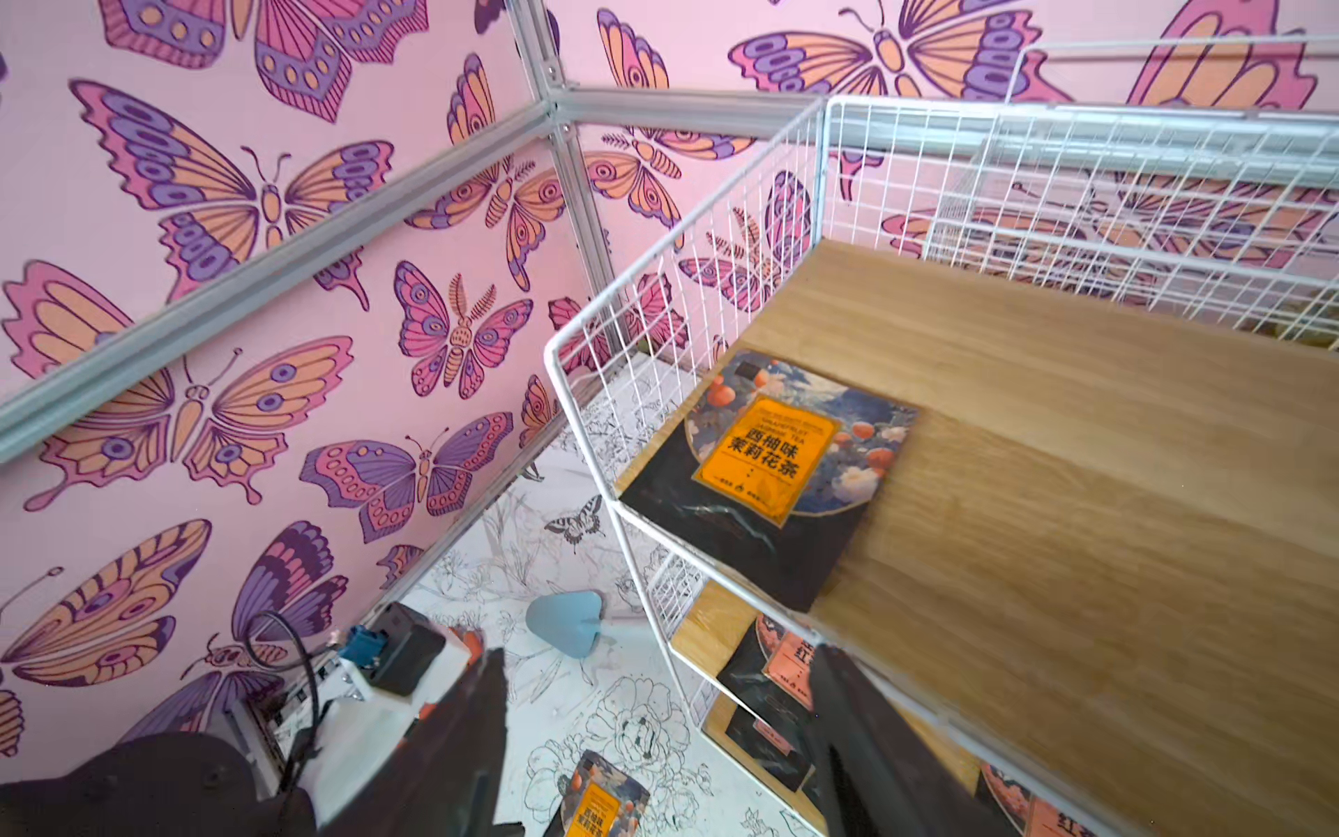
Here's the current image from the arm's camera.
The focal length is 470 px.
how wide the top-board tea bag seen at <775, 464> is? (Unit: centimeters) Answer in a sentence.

The true width of the top-board tea bag seen at <775, 464> is 7.7 centimeters.

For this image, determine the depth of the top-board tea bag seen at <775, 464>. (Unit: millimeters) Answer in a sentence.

The distance between the lens and the top-board tea bag seen at <775, 464> is 174 millimeters.

